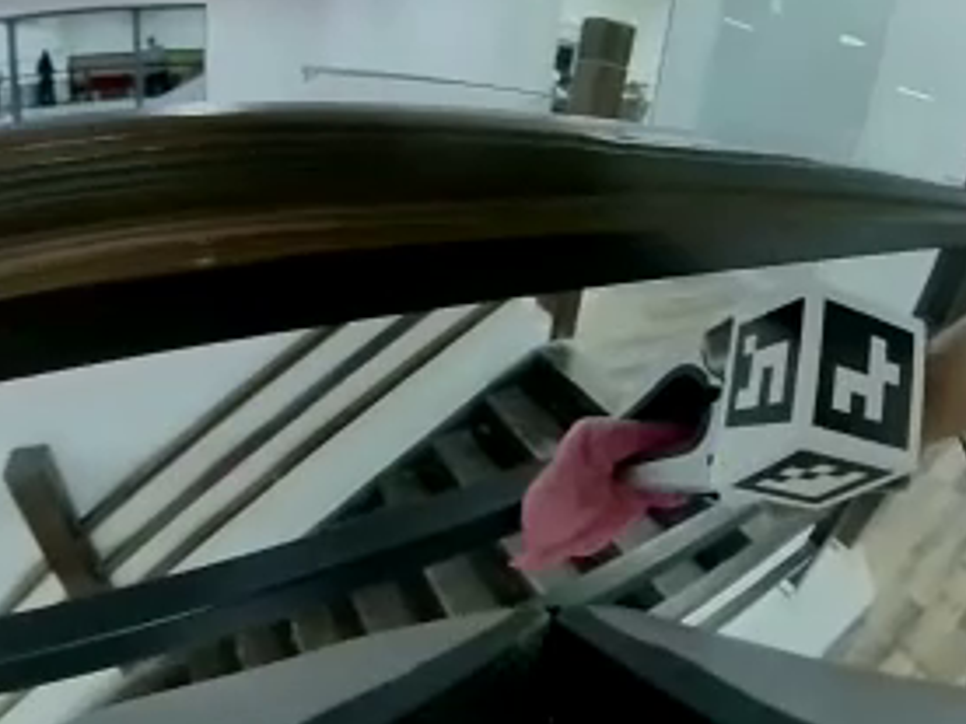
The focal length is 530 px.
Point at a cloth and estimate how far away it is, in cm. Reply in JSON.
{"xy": [579, 505], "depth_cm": 34.0}
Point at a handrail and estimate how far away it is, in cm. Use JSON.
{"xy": [89, 239], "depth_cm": 13.9}
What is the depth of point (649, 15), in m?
3.178
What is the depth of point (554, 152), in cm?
23.1
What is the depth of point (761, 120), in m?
3.285
